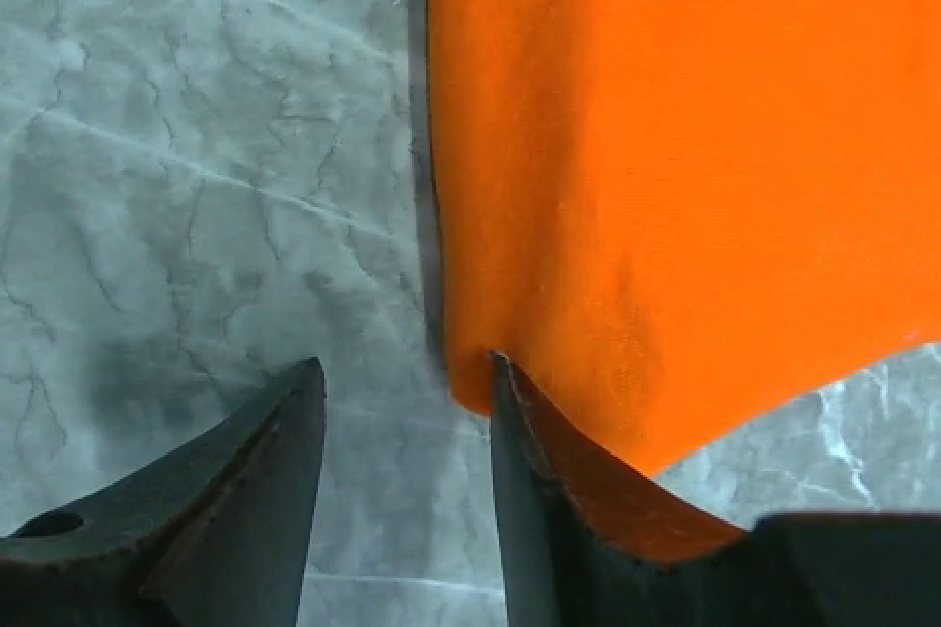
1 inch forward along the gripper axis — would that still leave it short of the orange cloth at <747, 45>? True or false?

true

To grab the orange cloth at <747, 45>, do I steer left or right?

right

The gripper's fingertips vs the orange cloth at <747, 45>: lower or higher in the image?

lower

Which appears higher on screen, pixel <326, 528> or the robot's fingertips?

the robot's fingertips

